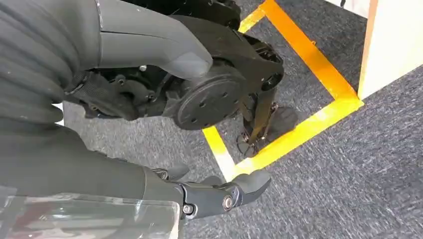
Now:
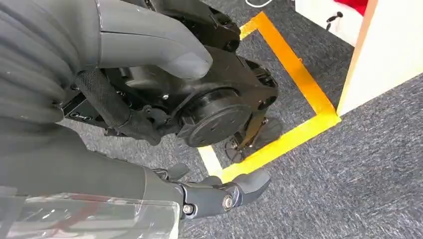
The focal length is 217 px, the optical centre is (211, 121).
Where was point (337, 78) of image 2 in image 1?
[356, 59]
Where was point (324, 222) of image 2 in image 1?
[350, 219]
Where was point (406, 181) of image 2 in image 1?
out of view
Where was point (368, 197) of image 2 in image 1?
[402, 189]
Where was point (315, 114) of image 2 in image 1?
[333, 99]
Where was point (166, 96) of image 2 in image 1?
[144, 67]
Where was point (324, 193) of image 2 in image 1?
[348, 186]
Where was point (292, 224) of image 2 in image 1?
[313, 221]
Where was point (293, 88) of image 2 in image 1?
[307, 73]
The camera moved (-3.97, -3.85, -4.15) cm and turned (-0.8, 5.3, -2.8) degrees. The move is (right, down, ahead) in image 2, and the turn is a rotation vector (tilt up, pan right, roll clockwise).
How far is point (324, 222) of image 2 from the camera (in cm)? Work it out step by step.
Match in image 1: (350, 219)
Lens distortion: small
Without the rotation = (350, 219) rotated by (0.8, -5.3, 2.8) degrees = (318, 216)
Shift in x = 318 − 324 = -6 px, too small to triangulate
Depth by eye ≈ 70.5 cm
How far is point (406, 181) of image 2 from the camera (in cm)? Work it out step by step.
Match in image 1: out of view, so can't triangulate
Depth by eye ≈ 64.9 cm
